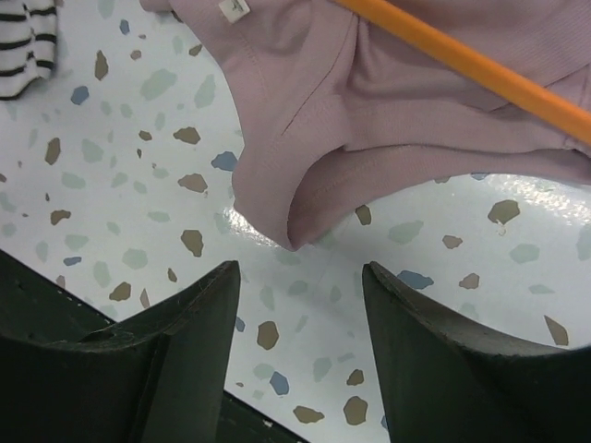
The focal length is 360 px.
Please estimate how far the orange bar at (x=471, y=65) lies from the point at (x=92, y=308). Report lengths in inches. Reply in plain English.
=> Taking depth into account, the orange bar at (x=471, y=65) and the point at (x=92, y=308) are 11.2 inches apart.
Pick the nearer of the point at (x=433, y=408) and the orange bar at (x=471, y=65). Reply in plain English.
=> When the point at (x=433, y=408) and the orange bar at (x=471, y=65) are compared by distance to the camera, the closer is the point at (x=433, y=408).
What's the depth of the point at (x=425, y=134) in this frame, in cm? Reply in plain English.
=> The point at (x=425, y=134) lies at roughly 20.0 centimeters from the camera.
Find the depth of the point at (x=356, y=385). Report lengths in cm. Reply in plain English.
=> The camera sees the point at (x=356, y=385) at a depth of 21.9 centimeters.
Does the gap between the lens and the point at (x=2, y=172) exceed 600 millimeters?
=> No
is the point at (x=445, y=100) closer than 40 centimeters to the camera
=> Yes
